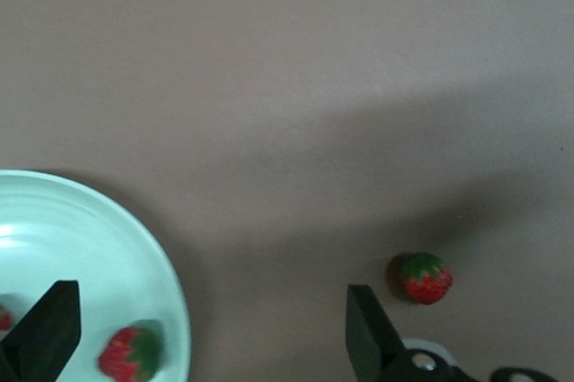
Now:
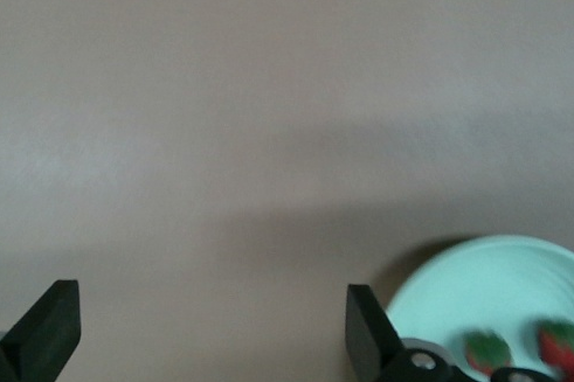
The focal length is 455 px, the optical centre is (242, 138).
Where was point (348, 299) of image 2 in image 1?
on the gripper
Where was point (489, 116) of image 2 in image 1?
[10, 23]
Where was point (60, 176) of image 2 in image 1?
out of view
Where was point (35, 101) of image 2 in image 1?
out of view
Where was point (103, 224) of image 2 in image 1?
out of view
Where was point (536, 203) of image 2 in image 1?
[76, 130]
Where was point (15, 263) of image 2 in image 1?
out of view
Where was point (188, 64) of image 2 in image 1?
out of view
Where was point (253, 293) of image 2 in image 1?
out of view
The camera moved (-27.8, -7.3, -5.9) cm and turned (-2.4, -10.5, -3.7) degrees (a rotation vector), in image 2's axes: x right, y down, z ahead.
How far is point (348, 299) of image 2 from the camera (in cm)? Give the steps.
Match in image 1: it moves with the camera, so can't triangulate
Depth by eye ≈ 14.5 cm
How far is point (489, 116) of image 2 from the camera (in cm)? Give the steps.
Match in image 1: (10, 23)
Lens distortion: small
With the camera's turn undone = (10, 23) rotated by (2.4, 10.5, 3.7) degrees = (113, 0)
Disparity in x = 113 - 489 = -376 px
Pixels from centre = 113 - 242 = -129 px
Depth = (focal length · move right - pixels from centre · move ahead) / disparity = (455 · (-27.8) - (-129) · (-5.9)) / (-376) = (-12649 - 761.1) / (-376) = -13410.1 / (-376) = 35.7 cm
